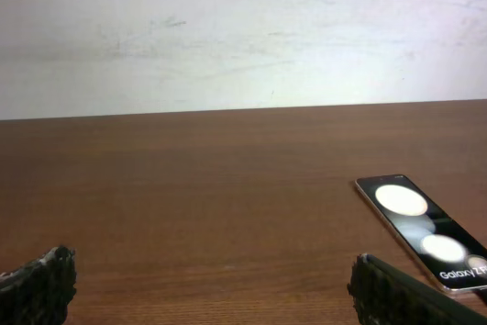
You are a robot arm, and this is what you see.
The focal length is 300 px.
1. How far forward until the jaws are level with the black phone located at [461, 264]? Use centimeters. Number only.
13.9
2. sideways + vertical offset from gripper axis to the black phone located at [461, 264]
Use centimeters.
23.2 right, 13.8 down
